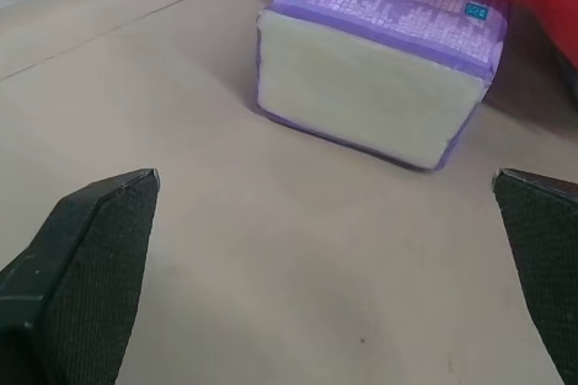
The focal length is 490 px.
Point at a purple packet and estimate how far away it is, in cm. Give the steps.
Position in the image: (379, 46)
Edge pixels: (262, 10), (483, 96)
Span in pixels = √((483 - 262)² + (96 - 10)²) = 237 px
Real span ≈ 8.8 cm
Depth = focal length · real span / span in pixels = 490 · 8.8 / 237 = 18.2 cm
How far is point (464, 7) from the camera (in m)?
0.190
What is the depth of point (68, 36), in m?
0.242
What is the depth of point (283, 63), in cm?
19.7
